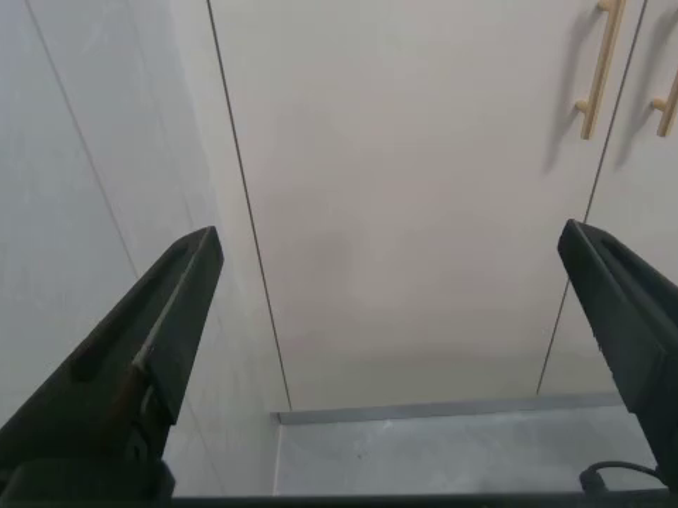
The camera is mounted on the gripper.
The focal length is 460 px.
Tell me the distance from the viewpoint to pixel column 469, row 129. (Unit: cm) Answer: 44 cm
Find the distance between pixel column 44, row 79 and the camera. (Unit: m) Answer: 0.22 m
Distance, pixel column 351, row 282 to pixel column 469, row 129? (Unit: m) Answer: 0.23 m
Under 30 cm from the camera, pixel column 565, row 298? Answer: no
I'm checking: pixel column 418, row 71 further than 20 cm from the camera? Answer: yes
